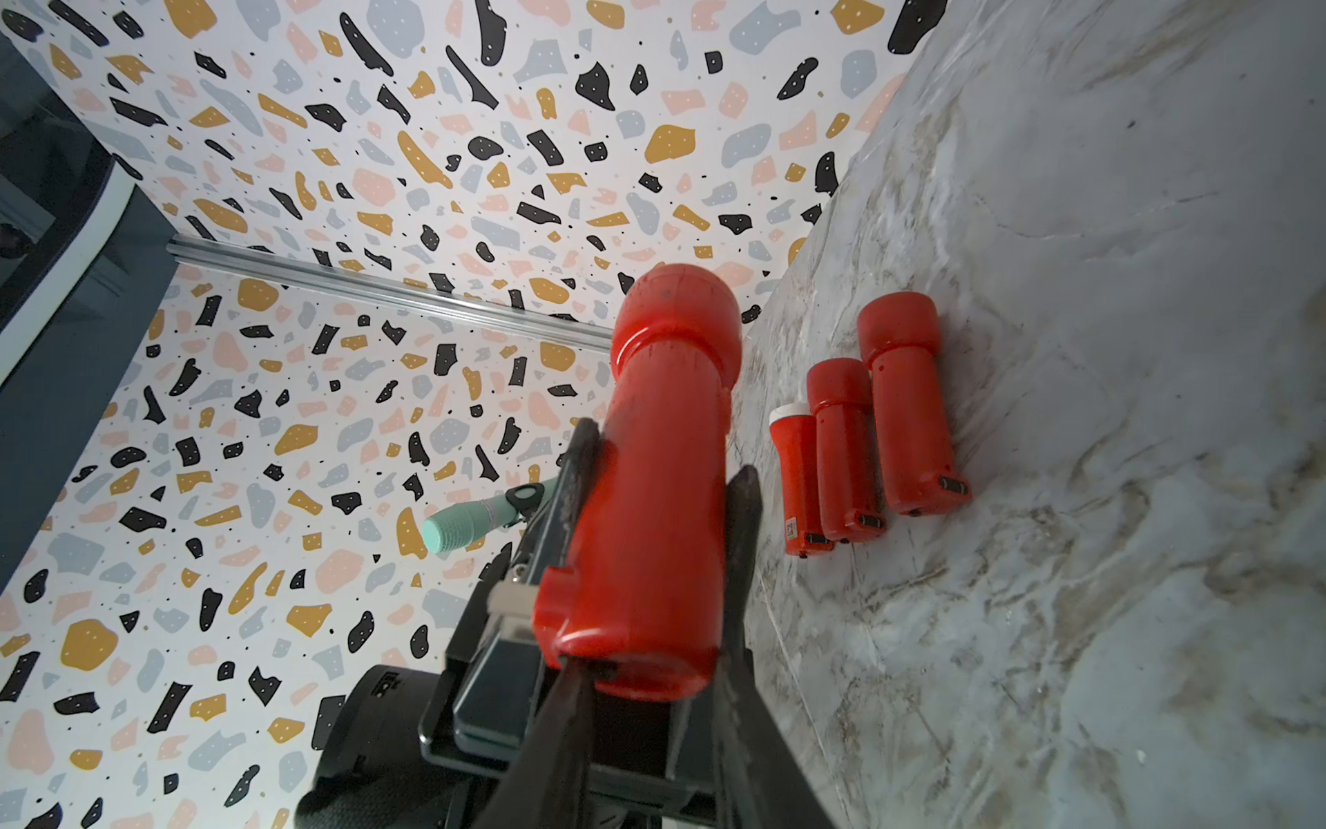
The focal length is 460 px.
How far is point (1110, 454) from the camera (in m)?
0.18
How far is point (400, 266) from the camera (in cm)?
75.8
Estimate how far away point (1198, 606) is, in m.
0.15
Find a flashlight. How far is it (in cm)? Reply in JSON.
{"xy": [660, 503], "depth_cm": 10.0}
